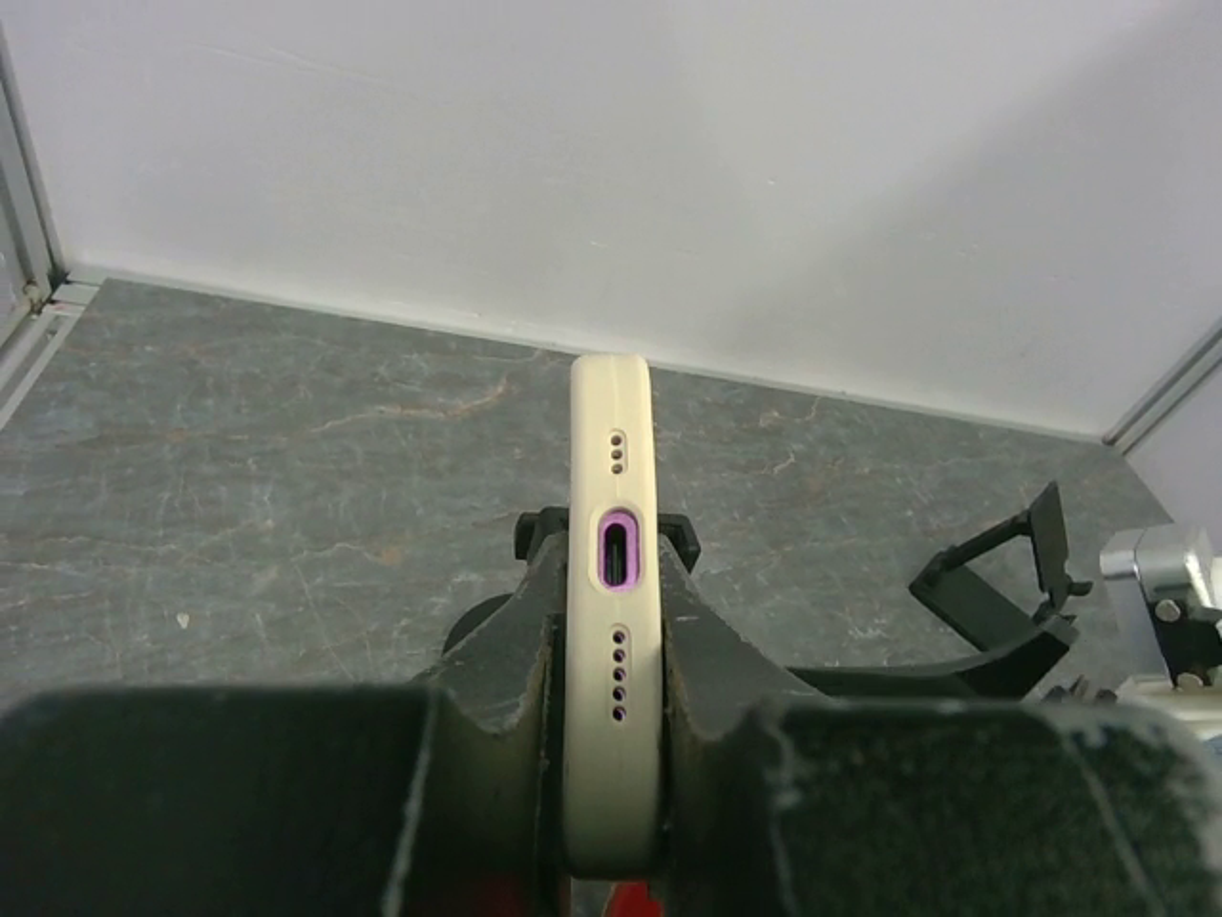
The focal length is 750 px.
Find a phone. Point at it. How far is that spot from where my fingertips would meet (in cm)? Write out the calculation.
Where the fingertips would meet: at (613, 554), depth: about 14.9 cm
Phone: at (613, 629), depth: about 9.1 cm
Forward = object depth - fingertip depth = 9.1 - 14.9 = -5.8 cm
Right of the fingertips: about 0.1 cm
Down from the fingertips: about 0.2 cm
Straight-line distance = sqrt(forward^2 + right^2 + down^2) = sqrt((-5.8)^2 + 0.1^2 + 0.2^2) = 5.8 cm
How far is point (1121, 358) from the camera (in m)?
0.87
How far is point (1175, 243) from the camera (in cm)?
76.1
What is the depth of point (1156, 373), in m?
0.89
